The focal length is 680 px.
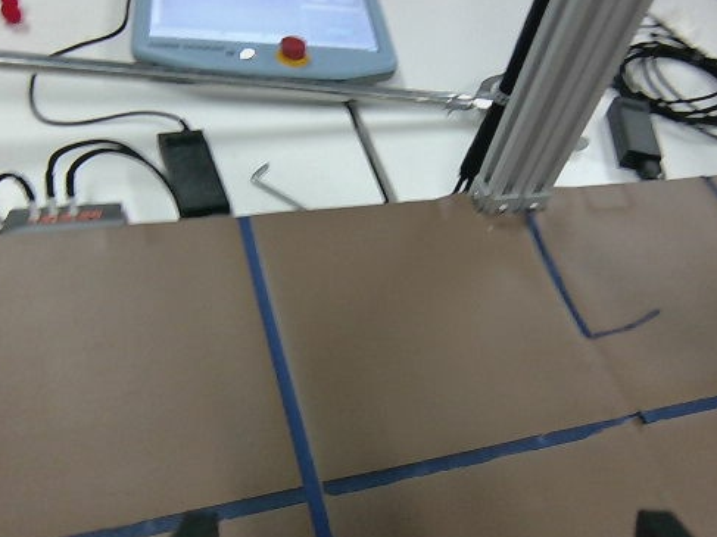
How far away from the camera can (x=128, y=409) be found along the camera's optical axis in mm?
449

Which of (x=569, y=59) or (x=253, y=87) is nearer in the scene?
(x=569, y=59)

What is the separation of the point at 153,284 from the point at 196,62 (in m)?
0.350

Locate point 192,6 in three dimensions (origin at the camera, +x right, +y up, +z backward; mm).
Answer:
(-202, 319, -843)

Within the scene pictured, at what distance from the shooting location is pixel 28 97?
2.347ft

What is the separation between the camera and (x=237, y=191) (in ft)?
2.259

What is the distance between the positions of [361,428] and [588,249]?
0.294 m

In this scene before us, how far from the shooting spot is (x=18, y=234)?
1.717 ft

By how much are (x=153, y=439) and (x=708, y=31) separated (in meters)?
1.143

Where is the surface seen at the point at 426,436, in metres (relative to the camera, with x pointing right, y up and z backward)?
(0.047, -0.118, -0.475)

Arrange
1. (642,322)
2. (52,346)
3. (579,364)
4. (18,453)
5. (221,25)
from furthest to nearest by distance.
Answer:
(221,25)
(642,322)
(579,364)
(52,346)
(18,453)

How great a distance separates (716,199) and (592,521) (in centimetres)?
42.3

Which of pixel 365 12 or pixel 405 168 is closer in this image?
pixel 405 168

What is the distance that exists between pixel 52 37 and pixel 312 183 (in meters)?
0.355

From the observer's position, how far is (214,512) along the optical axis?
1.367 ft

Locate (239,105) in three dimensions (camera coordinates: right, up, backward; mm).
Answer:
(-134, 184, -775)

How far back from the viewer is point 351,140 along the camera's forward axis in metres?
0.775

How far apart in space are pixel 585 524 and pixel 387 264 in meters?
0.248

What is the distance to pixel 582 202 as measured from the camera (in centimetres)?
67.0

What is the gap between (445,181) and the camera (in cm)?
76.6

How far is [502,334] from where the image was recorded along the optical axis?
545 mm

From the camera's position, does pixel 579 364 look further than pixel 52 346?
Yes

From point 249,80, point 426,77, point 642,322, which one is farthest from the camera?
point 426,77
